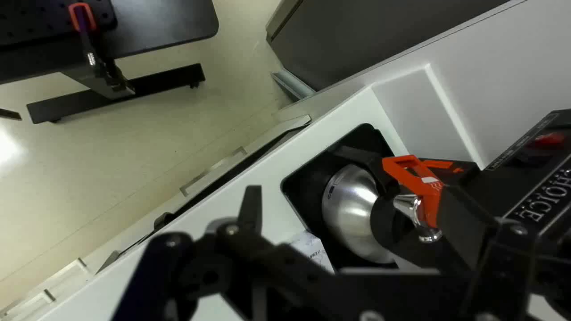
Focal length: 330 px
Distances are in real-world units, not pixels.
**what is distance between point (64,147) and point (253,28)
Tell me briefly.**
It comes to 0.926 m.

**What's the distance from my viewpoint to point (64,147)? Tell me briefly.**
I'd estimate 1.279 m.

**does point (393,251) sit further than 0.1 m away from the lens**
yes

**Tell me the distance between the camera and point (253,28). Tell me briefly.**
The depth is 1.483 m.

